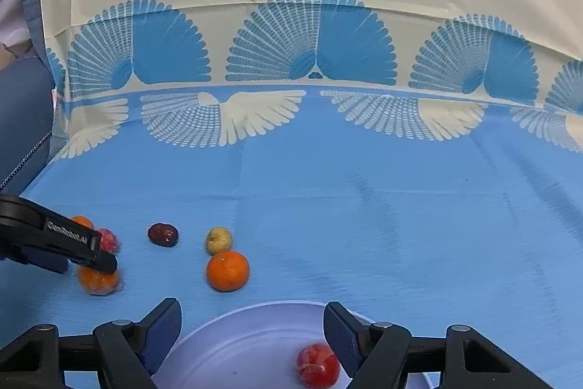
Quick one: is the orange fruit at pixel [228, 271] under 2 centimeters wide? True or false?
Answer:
false
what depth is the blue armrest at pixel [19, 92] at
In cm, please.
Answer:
The blue armrest at pixel [19, 92] sits about 45.8 centimeters away.
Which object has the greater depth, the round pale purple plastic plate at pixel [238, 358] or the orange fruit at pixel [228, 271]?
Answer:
The orange fruit.
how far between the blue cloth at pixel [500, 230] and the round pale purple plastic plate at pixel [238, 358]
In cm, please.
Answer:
About 28.6 centimeters, straight-line.
